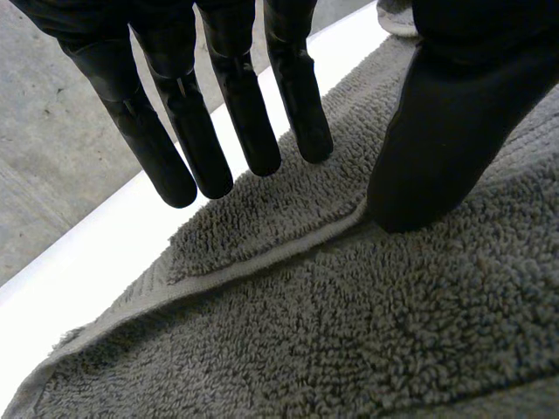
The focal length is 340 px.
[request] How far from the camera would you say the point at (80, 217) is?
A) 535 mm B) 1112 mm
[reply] A
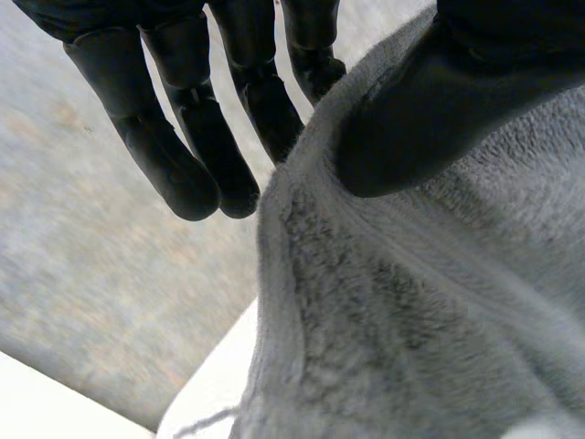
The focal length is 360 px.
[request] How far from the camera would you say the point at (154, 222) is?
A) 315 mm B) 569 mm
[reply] B
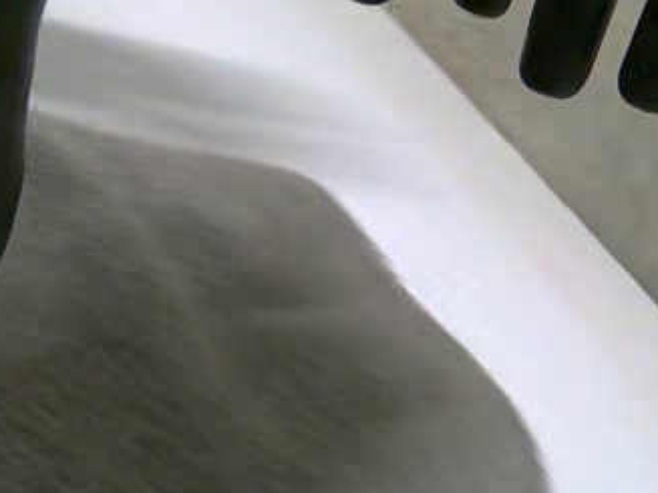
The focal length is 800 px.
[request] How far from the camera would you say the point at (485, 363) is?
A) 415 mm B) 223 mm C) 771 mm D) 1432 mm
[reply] A
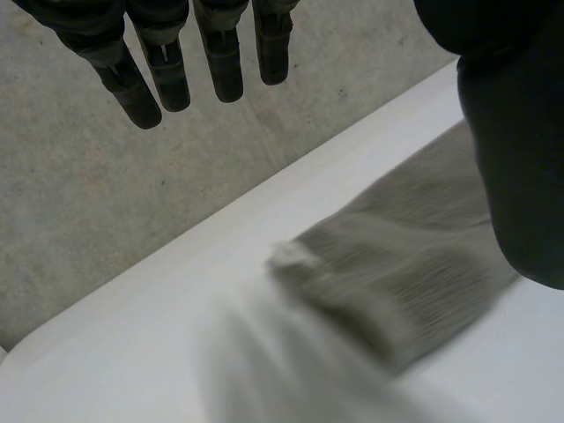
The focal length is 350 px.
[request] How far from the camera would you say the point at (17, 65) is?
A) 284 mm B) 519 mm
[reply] B
